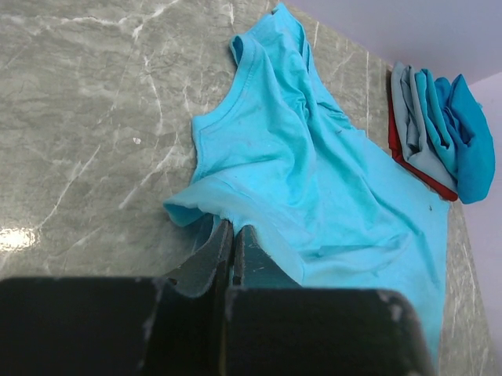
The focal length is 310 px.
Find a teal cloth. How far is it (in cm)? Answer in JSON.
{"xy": [441, 141], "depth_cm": 53.6}
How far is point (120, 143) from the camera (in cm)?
27.8
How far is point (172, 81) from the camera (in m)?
0.324
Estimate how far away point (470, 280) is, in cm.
67.5
